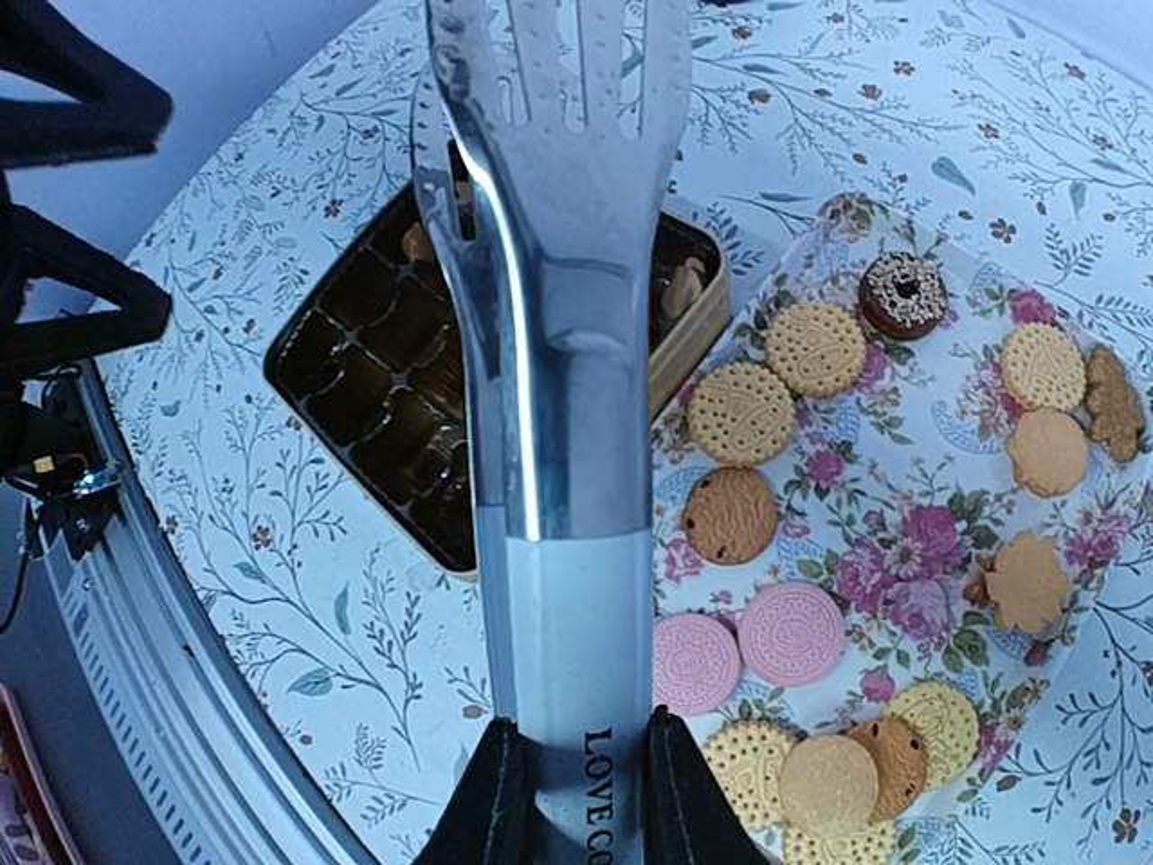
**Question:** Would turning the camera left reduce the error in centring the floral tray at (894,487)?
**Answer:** no

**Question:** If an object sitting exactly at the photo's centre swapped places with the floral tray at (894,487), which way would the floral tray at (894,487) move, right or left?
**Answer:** left

